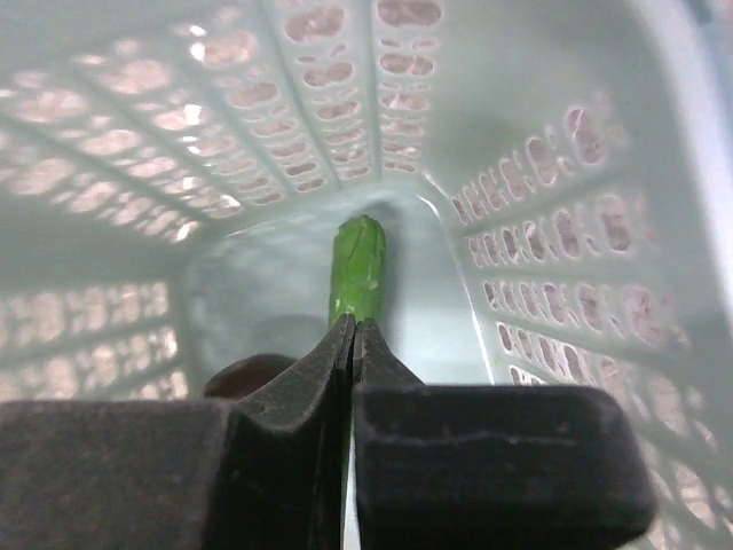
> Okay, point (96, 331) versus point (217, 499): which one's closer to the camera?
point (217, 499)
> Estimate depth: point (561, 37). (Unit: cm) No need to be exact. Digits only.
9
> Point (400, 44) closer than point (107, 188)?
yes
